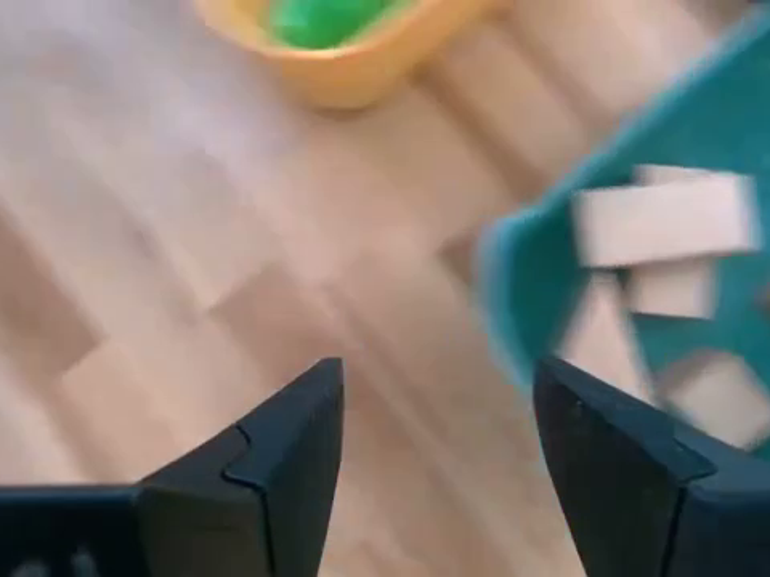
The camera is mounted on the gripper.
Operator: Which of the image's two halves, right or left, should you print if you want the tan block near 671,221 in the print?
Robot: right
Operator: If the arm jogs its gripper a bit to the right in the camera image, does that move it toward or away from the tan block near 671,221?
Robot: toward
